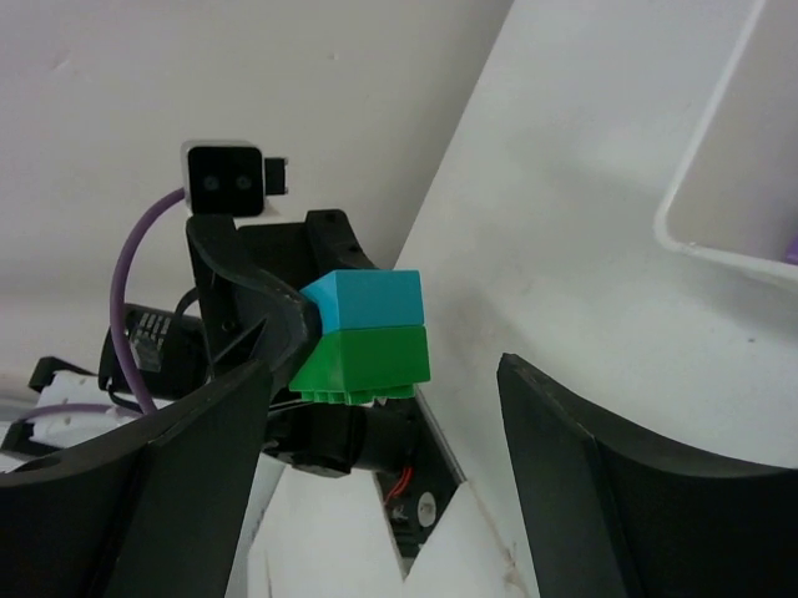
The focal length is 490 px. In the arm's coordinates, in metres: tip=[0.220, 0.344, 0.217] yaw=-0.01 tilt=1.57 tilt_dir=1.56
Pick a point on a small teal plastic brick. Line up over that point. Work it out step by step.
Small teal plastic brick: at (355, 299)
Where the gripper would land: (758, 475)
Error right in the picture: about 0.004 m
Error up in the picture: about 0.018 m
Picture right, in the arm's axes = (cos(yaw), sin(yaw)) = (cos(-0.01), sin(-0.01)) = (1.000, -0.010)
Picture up, in the arm's axes = (-sin(yaw), cos(yaw)) = (0.010, 1.000)
Move = error right * picture right + error up * picture up = 0.004 * (1.000, -0.010) + 0.018 * (0.010, 1.000) = (0.004, 0.018) m
New position = tip + move = (0.220, 0.344) + (0.004, 0.018) = (0.224, 0.362) m
Length of the move = sqrt(0.004^2 + 0.018^2) = 0.018 m
Lined up before the move (within 0.02 m)? 0.018 < 0.02, so yes
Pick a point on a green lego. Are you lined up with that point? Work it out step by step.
Green lego: at (355, 366)
Where the gripper would land: (758, 475)
Error right in the picture: about -0.008 m
Error up in the picture: about 0.002 m
Picture right, in the arm's axes = (cos(yaw), sin(yaw)) = (cos(-0.01), sin(-0.01)) = (1.000, -0.010)
Picture up, in the arm's axes = (-sin(yaw), cos(yaw)) = (0.010, 1.000)
Move = error right * picture right + error up * picture up = -0.008 * (1.000, -0.010) + 0.002 * (0.010, 1.000) = (-0.008, 0.002) m
New position = tip + move = (0.220, 0.344) + (-0.008, 0.002) = (0.212, 0.346) m
Length of the move = sqrt((-0.008)^2 + 0.002^2) = 0.008 m
Lined up (within 0.02 m)? 0.008 < 0.02, so yes
